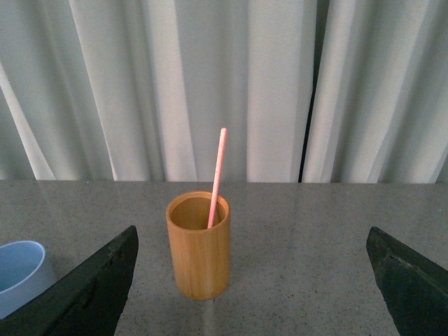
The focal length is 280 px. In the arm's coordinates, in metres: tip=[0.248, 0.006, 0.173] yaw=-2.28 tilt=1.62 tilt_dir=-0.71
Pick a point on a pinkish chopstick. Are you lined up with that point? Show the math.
Pinkish chopstick: pixel (218, 177)
Where the gripper would land if it went straight down: below the image
Error right in the image ~ -0.020 m
Error up in the image ~ 0.245 m
Image right, in the arm's axes = (cos(yaw), sin(yaw)) = (cos(-2.28), sin(-2.28)) = (-0.651, -0.759)
Image up, in the arm's axes = (-sin(yaw), cos(yaw)) = (0.759, -0.651)
Move = error right * image right + error up * image up = -0.020 * (-0.651, -0.759) + 0.245 * (0.759, -0.651) = (0.199, -0.144) m
Goal = tip + move = (0.248, 0.006) + (0.199, -0.144) = (0.447, -0.138) m
Length of the move = sqrt(0.199**2 + (-0.144)**2) = 0.246 m
Lined up (within 0.02 m)? 0.246 >= 0.02, so no
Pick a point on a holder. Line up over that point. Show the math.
Holder: pixel (199, 245)
Where the gripper would land if it went straight down: below the image
Error right in the image ~ -0.041 m
Error up in the image ~ 0.172 m
Image right, in the arm's axes = (cos(yaw), sin(yaw)) = (cos(-2.28), sin(-2.28)) = (-0.651, -0.759)
Image up, in the arm's axes = (-sin(yaw), cos(yaw)) = (0.759, -0.651)
Move = error right * image right + error up * image up = -0.041 * (-0.651, -0.759) + 0.172 * (0.759, -0.651) = (0.157, -0.081) m
Goal = tip + move = (0.248, 0.006) + (0.157, -0.081) = (0.405, -0.075) m
Length of the move = sqrt(0.157**2 + (-0.081)**2) = 0.177 m
Lined up before moving (within 0.02 m)? 0.177 >= 0.02, so no
